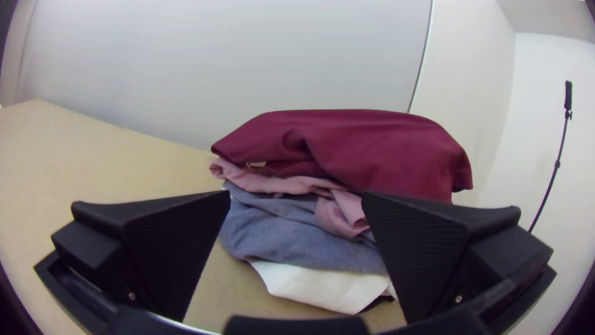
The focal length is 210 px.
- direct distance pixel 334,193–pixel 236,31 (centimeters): 52
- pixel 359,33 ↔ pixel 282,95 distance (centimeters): 32
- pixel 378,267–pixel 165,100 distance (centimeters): 63
